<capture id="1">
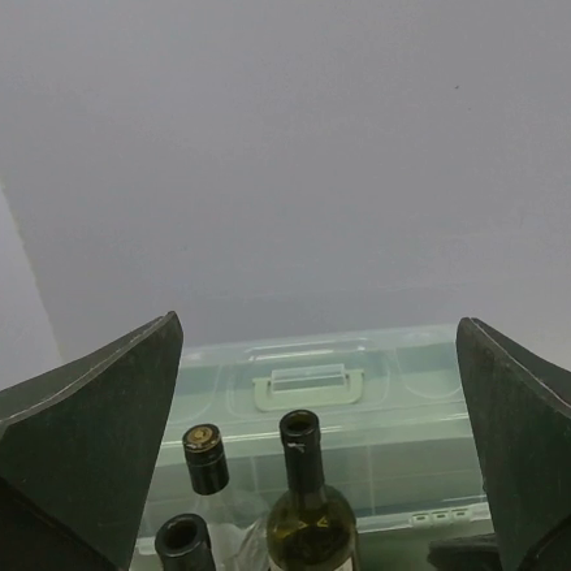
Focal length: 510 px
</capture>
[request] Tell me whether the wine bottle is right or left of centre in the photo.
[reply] left
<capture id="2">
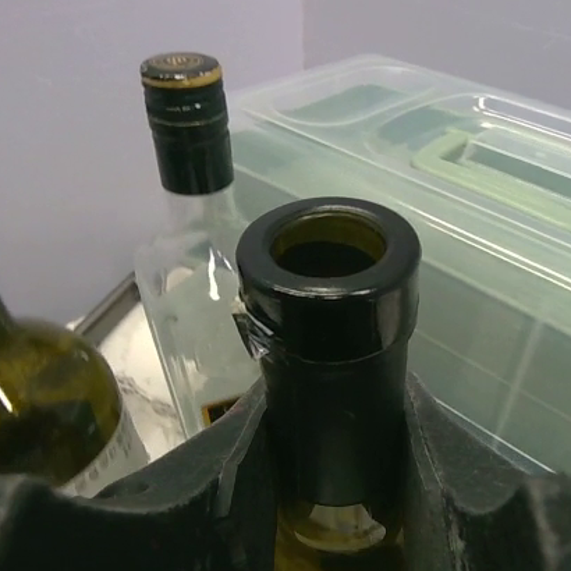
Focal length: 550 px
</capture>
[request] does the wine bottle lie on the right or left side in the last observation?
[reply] left
